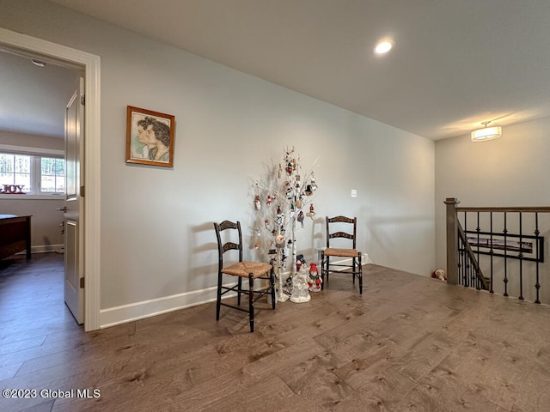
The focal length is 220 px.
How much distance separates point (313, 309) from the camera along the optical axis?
2.15m

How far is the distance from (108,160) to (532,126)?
6262 millimetres

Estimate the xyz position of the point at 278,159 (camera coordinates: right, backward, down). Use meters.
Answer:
(0.04, -2.82, -0.61)

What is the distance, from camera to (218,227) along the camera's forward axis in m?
2.02

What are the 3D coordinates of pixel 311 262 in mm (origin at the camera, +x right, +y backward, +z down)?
(524, -3123, 808)

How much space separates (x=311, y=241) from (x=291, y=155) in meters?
1.25

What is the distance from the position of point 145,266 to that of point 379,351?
2015 millimetres

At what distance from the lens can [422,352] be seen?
1509mm

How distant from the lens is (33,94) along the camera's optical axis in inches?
118

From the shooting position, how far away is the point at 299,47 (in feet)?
6.92

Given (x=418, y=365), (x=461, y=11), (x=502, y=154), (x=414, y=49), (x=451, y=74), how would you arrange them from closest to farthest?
1. (x=418, y=365)
2. (x=461, y=11)
3. (x=414, y=49)
4. (x=451, y=74)
5. (x=502, y=154)

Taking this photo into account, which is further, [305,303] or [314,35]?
[305,303]

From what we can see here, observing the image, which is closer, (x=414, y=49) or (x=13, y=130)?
(x=414, y=49)

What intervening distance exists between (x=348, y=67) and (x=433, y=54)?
2.63 feet

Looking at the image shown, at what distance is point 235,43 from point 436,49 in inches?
75.6

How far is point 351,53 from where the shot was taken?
217cm

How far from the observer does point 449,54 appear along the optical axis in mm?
2160

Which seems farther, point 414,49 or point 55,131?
point 55,131

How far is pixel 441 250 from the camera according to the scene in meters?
4.93

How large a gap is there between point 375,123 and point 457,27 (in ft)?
6.92

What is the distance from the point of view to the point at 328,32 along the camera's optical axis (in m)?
1.90

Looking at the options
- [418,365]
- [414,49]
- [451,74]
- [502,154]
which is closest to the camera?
[418,365]

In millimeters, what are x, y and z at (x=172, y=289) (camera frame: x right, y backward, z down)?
(-995, -2109, 812)
